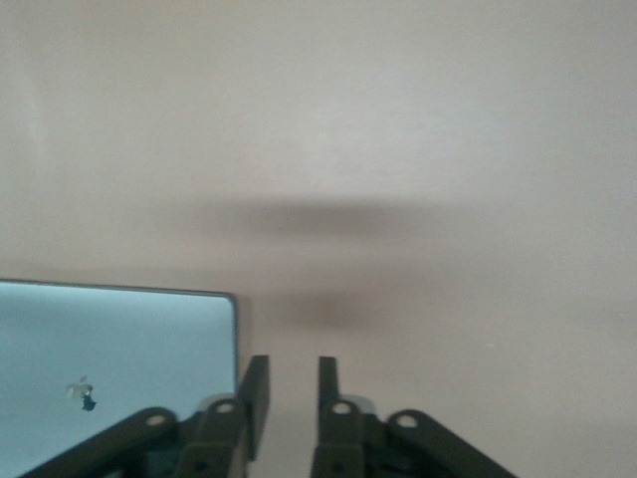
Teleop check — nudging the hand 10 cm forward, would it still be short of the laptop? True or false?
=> True
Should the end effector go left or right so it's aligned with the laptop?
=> Left
